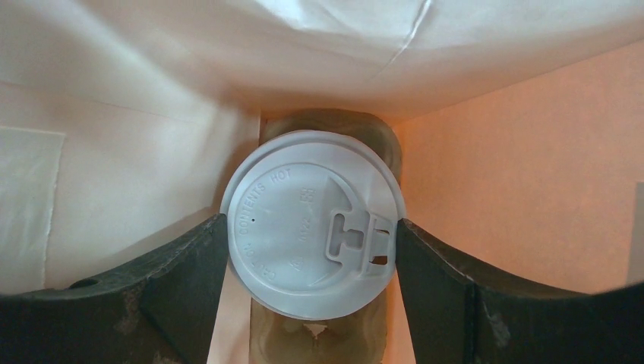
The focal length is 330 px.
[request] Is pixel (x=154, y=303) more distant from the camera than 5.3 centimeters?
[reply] Yes
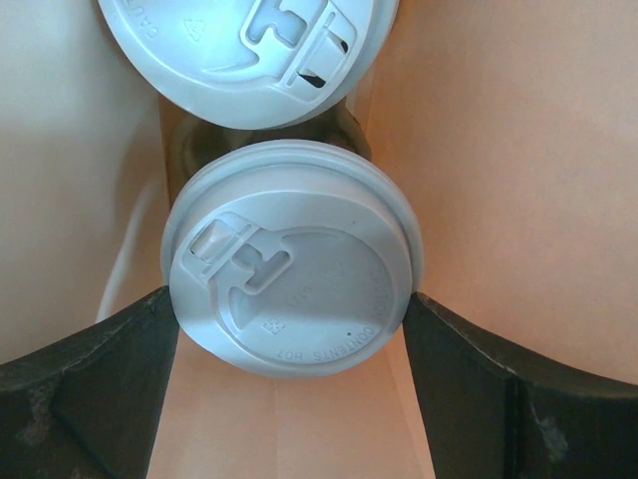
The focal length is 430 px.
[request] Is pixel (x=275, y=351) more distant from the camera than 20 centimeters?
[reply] No
